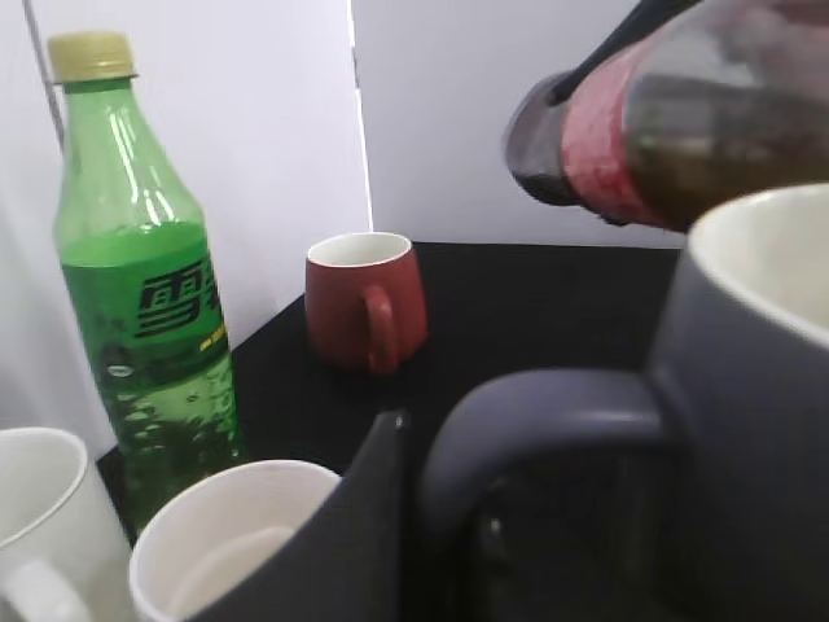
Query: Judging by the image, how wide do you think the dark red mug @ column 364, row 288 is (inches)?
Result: 3.4 in.
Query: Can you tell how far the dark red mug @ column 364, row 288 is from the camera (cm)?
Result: 42.6 cm.
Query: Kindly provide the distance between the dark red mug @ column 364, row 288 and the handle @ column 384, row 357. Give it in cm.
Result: 4.8 cm.
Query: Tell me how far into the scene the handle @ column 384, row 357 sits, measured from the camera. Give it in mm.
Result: 421 mm.
